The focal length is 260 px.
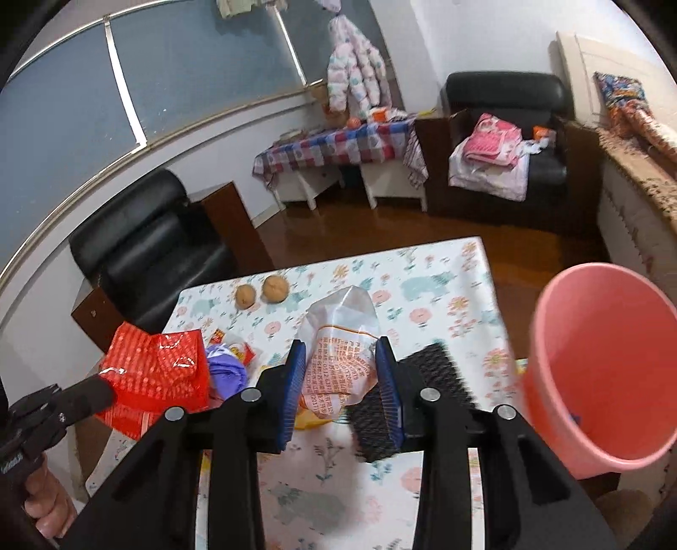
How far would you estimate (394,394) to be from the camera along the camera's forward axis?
0.081 meters

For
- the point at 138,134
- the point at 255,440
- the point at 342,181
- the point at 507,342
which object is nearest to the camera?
the point at 255,440

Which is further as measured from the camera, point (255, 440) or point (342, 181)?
point (342, 181)

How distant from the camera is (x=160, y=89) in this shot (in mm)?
1057

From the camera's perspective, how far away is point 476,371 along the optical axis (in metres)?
0.197

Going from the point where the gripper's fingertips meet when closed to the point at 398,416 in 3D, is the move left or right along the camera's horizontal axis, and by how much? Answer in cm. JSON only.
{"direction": "right", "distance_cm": 1.7}

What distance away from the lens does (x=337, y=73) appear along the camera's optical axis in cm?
122.0

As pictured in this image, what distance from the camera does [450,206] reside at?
1229 millimetres

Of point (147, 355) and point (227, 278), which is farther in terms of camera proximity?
point (227, 278)

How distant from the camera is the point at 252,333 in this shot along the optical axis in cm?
32.4

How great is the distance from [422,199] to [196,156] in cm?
151.0

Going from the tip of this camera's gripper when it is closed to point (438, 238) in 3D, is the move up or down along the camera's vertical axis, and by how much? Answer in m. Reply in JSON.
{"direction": "up", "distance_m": 0.233}

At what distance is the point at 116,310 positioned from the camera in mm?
707

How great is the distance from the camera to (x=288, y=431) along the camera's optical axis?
0.235 ft

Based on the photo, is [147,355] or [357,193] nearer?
[147,355]

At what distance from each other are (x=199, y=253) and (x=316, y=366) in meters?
1.158

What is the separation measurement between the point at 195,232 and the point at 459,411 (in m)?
1.354

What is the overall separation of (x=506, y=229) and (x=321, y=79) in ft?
6.555

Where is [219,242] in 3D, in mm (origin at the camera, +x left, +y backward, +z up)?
(525, -1053, 162)

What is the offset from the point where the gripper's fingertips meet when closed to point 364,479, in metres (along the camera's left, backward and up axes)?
(-0.018, -0.028, -0.118)

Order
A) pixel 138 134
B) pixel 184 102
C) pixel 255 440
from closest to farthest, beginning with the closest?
1. pixel 255 440
2. pixel 138 134
3. pixel 184 102

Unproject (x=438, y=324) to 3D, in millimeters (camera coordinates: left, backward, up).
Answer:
(-101, -253, -47)

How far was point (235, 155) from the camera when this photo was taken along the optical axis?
5.571 feet

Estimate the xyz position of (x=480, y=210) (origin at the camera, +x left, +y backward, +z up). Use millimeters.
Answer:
(-695, -1124, 337)

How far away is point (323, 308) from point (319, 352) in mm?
22

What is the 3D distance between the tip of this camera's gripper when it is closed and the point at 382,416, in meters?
0.097

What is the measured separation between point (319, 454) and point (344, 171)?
7.053ft
